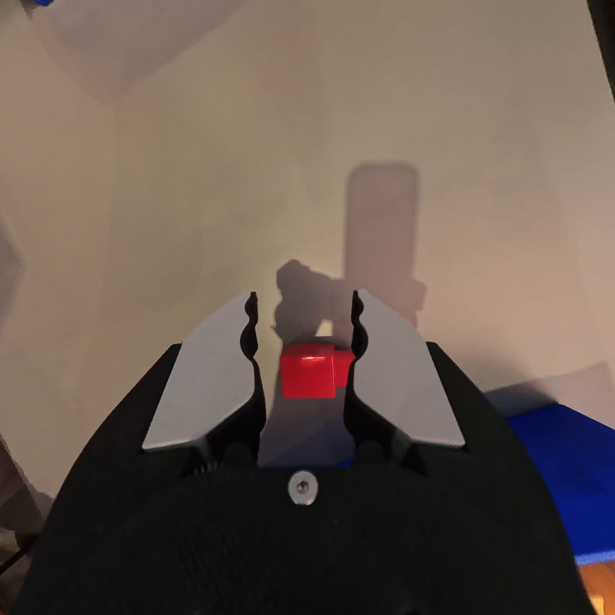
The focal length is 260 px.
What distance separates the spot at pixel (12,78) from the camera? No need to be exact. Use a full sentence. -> In camera coordinates, the spot at pixel (12,78) has a depth of 21cm.
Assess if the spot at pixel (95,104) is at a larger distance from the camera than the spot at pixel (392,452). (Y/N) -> Y.
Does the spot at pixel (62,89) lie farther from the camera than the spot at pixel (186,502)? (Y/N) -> Y.
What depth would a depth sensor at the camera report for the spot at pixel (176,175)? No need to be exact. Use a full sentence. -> The spot at pixel (176,175) lies at roughly 20cm from the camera.
